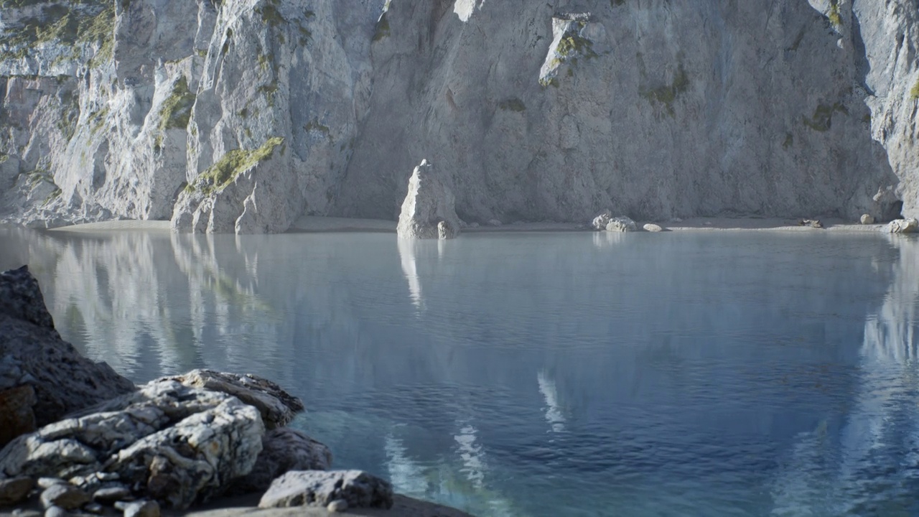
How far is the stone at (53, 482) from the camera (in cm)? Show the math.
Edge pixels: (36, 483), (67, 483)
Real span ≈ 29.5 cm
Span in the image = 67 - 36 = 31 px
Focal length ≈ 830 px
Distance from the camera = focal length · real span / span in the image = 830 · 29.5 / 31 = 789.8 cm
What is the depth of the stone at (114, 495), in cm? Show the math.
Edge pixels: (92, 497), (130, 492)
Real span ≈ 36.9 cm
Span in the image = √((130 - 92)² + (497 - 492)²) = 38 px
Distance from the camera = focal length · real span / span in the image = 830 · 36.9 / 38 = 806.0 cm
